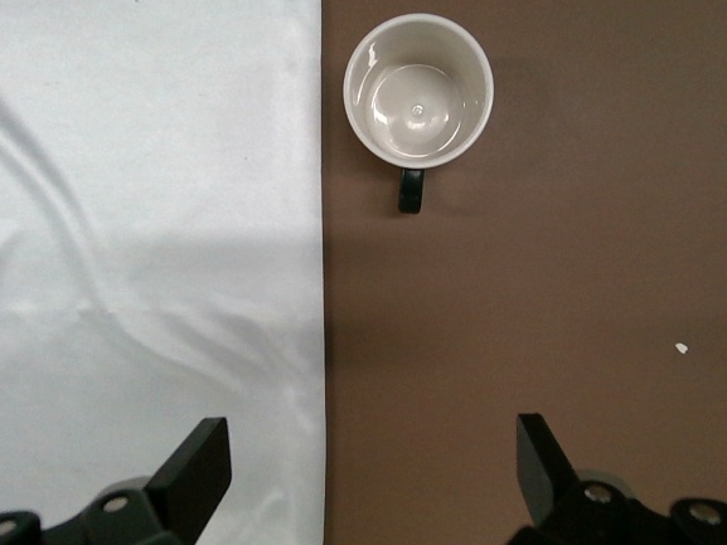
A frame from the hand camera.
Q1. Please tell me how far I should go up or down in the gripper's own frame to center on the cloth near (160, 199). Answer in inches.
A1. Up: 2.7 inches.

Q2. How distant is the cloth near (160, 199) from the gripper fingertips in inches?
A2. About 12.7 inches.

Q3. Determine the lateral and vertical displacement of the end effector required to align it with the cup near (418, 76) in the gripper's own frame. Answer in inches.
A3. Right: 0.9 inches / up: 6.5 inches.

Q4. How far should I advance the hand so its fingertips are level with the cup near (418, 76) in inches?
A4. About 9.5 inches.

